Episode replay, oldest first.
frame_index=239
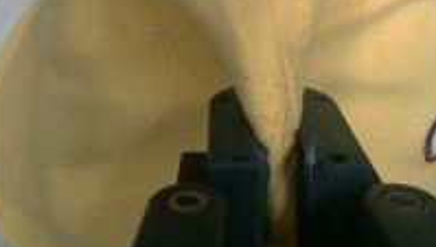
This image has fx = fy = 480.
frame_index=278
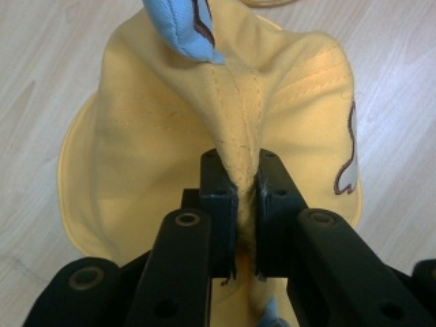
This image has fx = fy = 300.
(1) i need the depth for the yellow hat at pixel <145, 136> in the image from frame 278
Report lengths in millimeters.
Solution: around 135 millimeters
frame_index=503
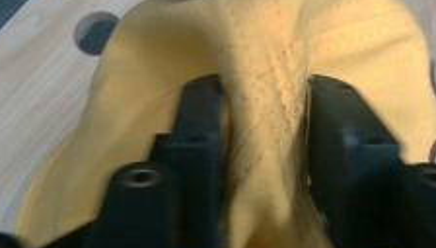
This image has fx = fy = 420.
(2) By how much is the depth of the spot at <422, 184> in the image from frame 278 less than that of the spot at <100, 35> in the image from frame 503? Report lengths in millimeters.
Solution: 158 millimeters
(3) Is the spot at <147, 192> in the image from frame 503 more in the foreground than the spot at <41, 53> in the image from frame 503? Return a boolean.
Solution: true
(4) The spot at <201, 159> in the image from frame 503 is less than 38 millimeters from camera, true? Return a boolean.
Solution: false
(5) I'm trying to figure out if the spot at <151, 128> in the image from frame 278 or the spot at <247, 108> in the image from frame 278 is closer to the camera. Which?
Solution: the spot at <247, 108> in the image from frame 278
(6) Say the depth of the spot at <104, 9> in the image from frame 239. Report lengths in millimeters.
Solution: around 141 millimeters
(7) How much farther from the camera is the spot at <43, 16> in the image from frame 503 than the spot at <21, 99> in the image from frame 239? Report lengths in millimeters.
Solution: 209 millimeters
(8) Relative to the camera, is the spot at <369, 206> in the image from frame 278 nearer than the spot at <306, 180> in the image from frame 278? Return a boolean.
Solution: false
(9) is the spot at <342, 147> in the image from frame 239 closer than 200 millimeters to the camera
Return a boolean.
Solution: true
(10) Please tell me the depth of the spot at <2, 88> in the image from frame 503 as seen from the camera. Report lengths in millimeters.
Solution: around 403 millimeters
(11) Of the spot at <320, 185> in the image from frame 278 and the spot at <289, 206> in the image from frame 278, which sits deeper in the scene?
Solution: the spot at <320, 185> in the image from frame 278
